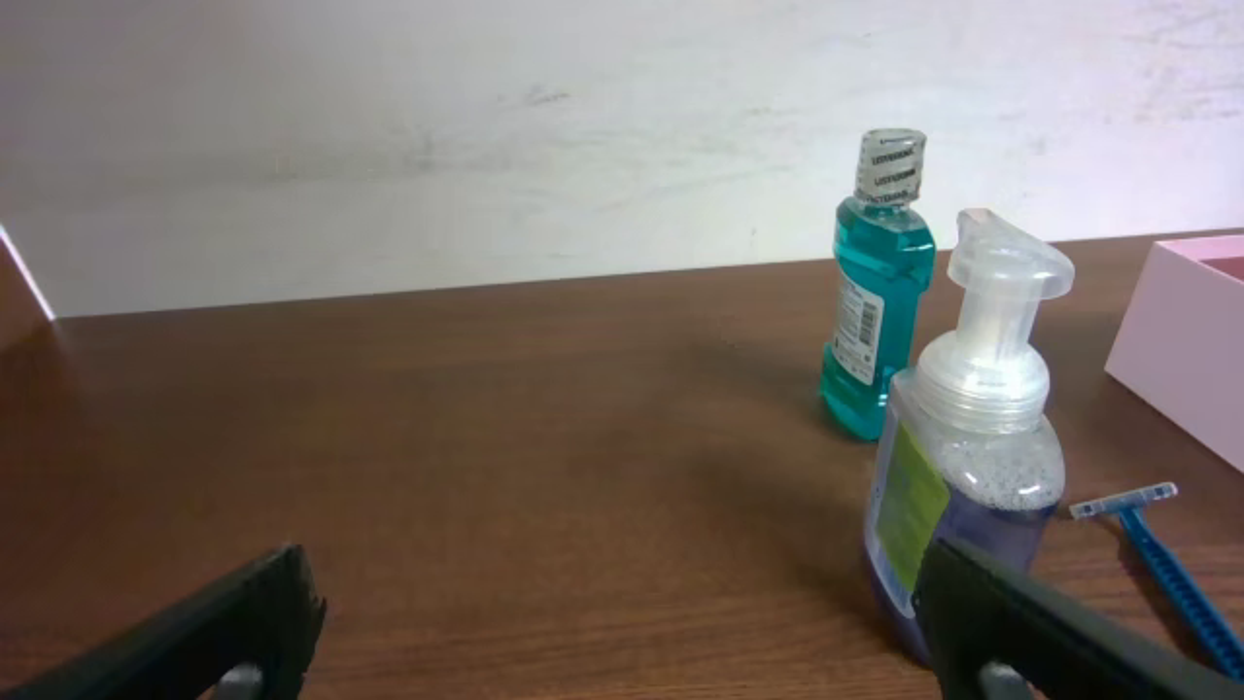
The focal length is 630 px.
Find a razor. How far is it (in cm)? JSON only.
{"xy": [1167, 564], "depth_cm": 28.7}
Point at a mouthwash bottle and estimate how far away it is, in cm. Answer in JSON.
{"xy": [877, 292], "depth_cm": 33.8}
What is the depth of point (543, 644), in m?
0.280
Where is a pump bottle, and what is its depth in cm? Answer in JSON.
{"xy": [972, 467], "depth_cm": 22.0}
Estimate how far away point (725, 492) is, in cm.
35.6
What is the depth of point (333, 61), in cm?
53.1
